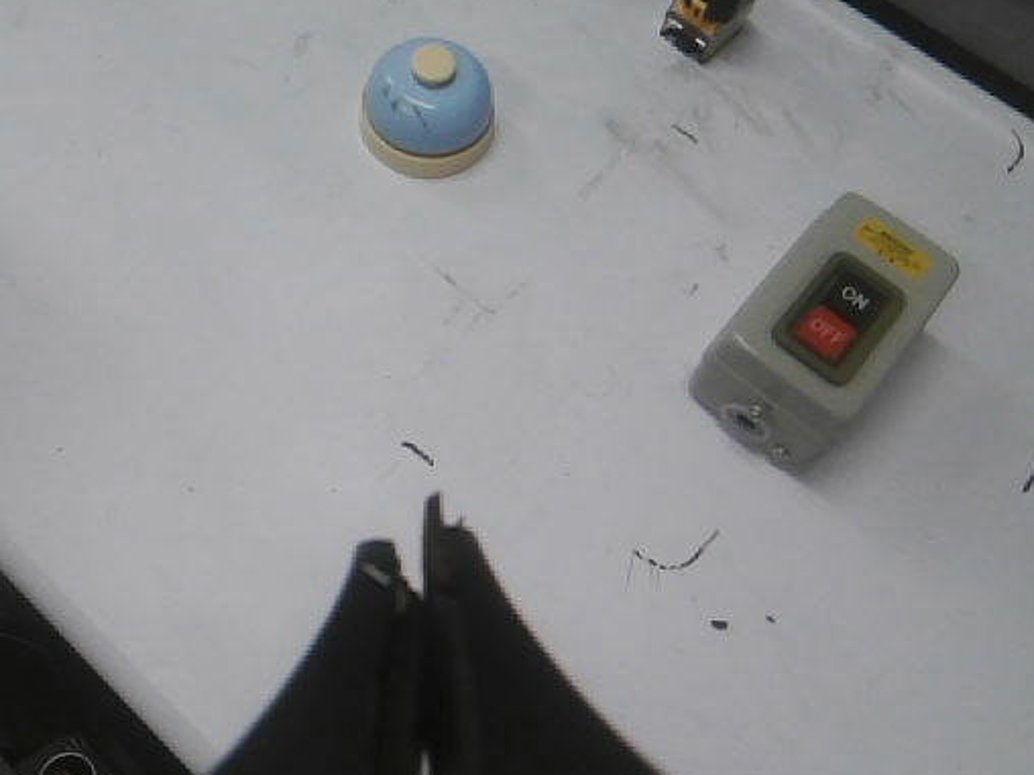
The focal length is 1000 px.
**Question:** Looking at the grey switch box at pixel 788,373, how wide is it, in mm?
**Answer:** My estimate is 54 millimetres.

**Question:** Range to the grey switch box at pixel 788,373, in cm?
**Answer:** The grey switch box at pixel 788,373 sits about 36.9 centimetres away.

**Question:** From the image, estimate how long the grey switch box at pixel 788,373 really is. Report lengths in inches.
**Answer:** Approximately 4.2 inches.

